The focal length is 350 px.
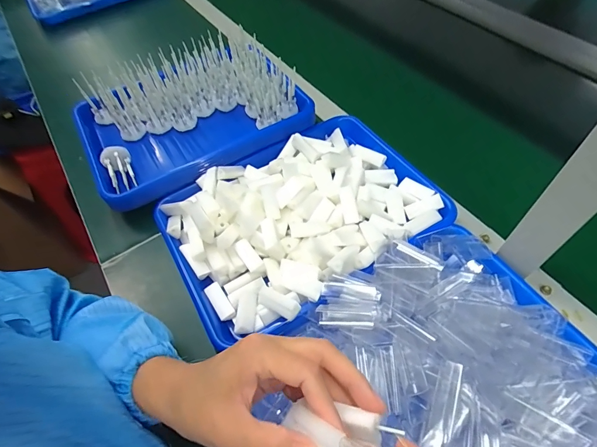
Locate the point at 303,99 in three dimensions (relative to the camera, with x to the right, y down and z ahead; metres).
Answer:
(0.008, -0.190, 0.541)

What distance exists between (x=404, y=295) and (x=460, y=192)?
833 mm

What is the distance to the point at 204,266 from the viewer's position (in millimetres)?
416

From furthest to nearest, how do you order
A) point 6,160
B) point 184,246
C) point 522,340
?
1. point 6,160
2. point 184,246
3. point 522,340

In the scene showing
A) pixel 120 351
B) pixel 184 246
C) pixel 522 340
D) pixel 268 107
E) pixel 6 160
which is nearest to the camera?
pixel 120 351

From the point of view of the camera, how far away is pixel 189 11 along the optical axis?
88.1cm

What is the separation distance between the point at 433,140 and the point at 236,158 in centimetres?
72.4

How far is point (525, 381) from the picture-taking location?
0.970 feet

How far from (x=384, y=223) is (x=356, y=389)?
226 millimetres

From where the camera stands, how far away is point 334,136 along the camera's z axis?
0.53m

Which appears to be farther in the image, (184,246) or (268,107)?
(268,107)

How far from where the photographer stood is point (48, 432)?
21.4cm

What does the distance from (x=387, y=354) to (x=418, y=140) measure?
83.3 cm

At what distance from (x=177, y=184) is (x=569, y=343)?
473 mm

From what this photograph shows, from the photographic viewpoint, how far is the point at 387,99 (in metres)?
0.97

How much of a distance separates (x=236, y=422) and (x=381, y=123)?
3.034 feet

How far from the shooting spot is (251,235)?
41.6 centimetres

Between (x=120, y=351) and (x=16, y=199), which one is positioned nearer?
(x=120, y=351)

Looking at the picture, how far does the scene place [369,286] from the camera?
1.151 feet

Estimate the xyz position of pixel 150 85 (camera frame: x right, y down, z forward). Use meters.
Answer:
(-0.236, -0.220, 0.561)

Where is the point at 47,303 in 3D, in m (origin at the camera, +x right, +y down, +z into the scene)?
(-0.213, 0.068, 0.298)

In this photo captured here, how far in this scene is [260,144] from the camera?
0.52m

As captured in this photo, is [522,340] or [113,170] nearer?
[522,340]
